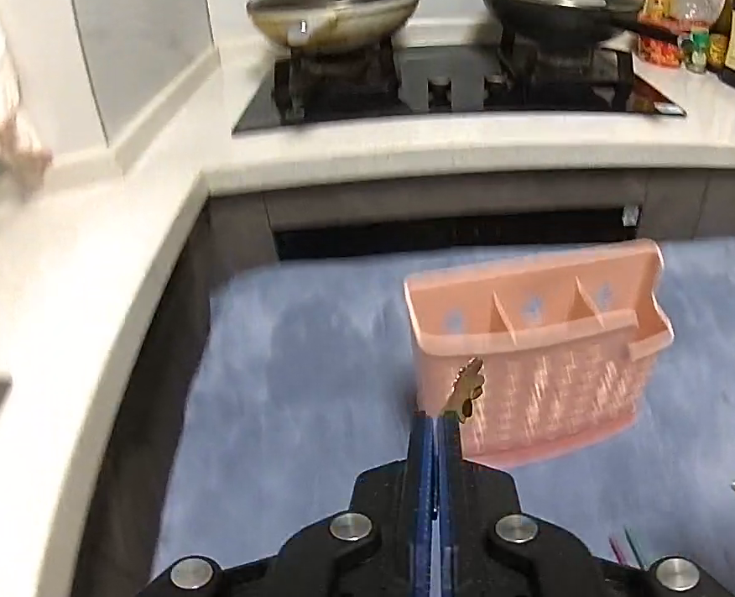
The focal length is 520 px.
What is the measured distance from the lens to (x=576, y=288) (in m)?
0.347

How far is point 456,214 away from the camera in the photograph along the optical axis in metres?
0.759

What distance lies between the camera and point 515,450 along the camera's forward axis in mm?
373

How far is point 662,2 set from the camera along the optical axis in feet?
3.112

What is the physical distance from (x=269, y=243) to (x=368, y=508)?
0.729 m

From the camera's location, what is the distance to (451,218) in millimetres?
765

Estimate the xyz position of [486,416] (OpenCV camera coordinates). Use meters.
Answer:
(0.079, 0.080, 0.338)

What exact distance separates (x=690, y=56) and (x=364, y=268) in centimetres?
96.2

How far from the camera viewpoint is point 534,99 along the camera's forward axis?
77.1cm

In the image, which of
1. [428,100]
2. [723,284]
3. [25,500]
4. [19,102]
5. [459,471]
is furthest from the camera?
[428,100]

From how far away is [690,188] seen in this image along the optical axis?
71.5 cm

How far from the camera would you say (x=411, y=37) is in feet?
3.541

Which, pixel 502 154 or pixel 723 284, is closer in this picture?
pixel 723 284

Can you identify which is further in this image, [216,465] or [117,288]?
[117,288]

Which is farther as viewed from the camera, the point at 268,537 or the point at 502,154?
the point at 502,154

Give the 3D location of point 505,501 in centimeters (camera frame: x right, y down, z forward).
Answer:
(2.5, 3.8, 8.8)

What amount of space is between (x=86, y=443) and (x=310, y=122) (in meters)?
0.571

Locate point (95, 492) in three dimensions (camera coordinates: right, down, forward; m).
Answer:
(-0.248, 0.170, 0.393)

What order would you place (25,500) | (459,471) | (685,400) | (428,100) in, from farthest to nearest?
(428,100), (685,400), (25,500), (459,471)

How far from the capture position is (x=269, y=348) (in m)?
0.501

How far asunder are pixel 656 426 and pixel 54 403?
523mm

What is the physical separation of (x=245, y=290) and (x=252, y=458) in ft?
0.705

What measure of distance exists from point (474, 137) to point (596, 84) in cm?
33.5
